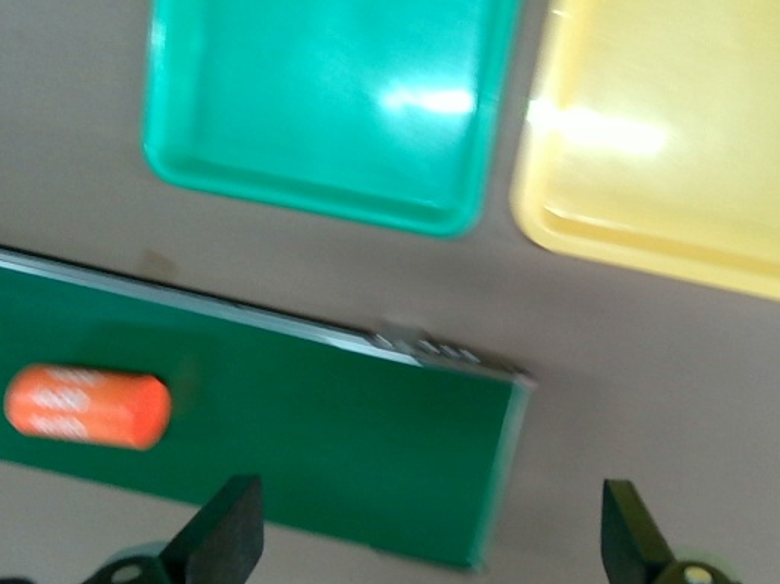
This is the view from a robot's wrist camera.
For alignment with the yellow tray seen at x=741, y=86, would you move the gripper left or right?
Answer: From what I can see, right.
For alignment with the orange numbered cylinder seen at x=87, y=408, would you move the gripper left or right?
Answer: From what I can see, left.
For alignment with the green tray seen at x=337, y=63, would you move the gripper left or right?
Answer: From what I can see, left.
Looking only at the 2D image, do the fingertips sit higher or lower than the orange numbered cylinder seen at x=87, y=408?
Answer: In the 2D image, the fingertips appear lower than the orange numbered cylinder seen at x=87, y=408.
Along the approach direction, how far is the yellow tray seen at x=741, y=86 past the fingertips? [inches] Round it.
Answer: 11 inches along the approach axis.
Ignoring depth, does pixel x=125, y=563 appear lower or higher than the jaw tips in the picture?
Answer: Pixel x=125, y=563 is lower in the picture.
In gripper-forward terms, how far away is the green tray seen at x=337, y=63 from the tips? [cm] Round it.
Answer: The green tray seen at x=337, y=63 is 29 centimetres ahead.
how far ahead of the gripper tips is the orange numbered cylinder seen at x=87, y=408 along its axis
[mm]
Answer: About 200 millimetres.
